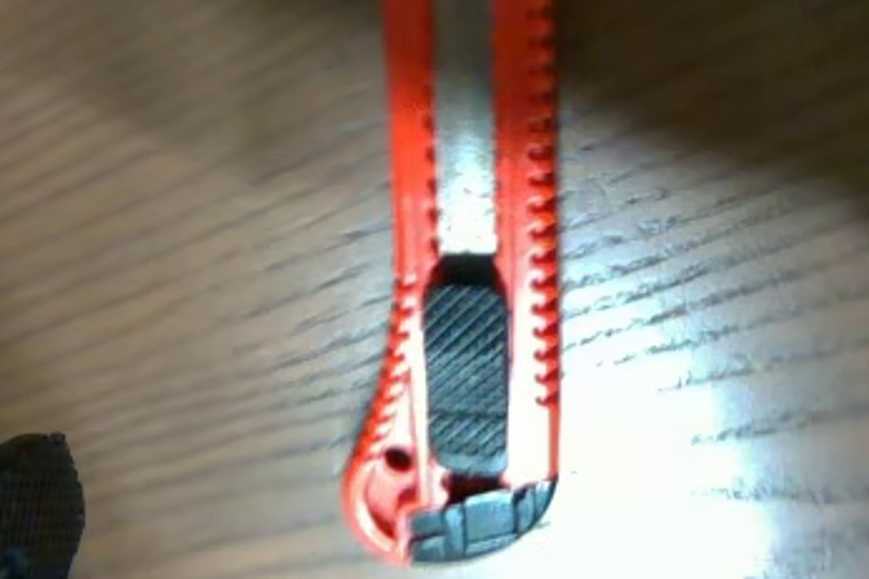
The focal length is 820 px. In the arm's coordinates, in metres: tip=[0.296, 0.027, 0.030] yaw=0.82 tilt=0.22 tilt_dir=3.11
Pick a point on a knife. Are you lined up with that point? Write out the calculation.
Knife: pixel (459, 201)
Where the gripper would land: (500, 345)
Gap right in the picture ≈ -0.008 m
Gap up in the picture ≈ 0.023 m
Picture right, in the arm's axes = (cos(yaw), sin(yaw)) = (cos(0.82), sin(0.82)) = (0.682, 0.731)
Picture up, in the arm's axes = (-sin(yaw), cos(yaw)) = (-0.731, 0.682)
Move = gap right × picture right + gap up × picture up = -0.008 × (0.682, 0.731) + 0.023 × (-0.731, 0.682) = (-0.022, 0.010) m
Target = tip + move = (0.296, 0.027) + (-0.022, 0.010) = (0.274, 0.037) m
Length of the move = √((-0.022)² + 0.010²) = 0.024 m
Lined up (within 0.02 m)? 0.024 ≥ 0.02, so no
